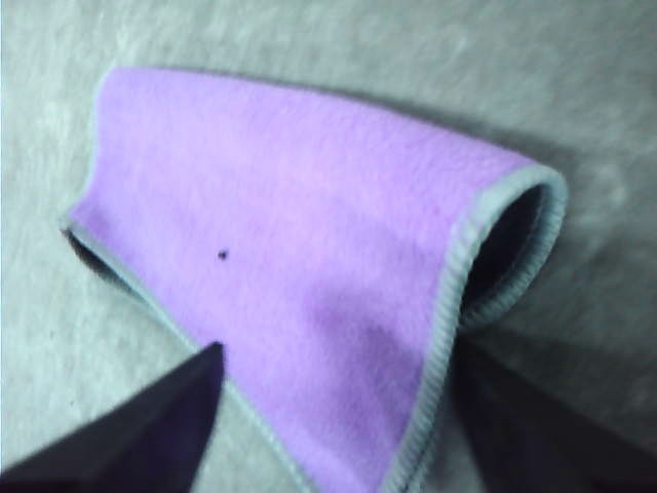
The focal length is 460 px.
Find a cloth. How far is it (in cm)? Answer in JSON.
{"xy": [320, 233], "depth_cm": 15.2}
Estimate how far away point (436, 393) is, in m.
0.108
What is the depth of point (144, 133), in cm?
23.5
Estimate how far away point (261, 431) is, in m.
0.170
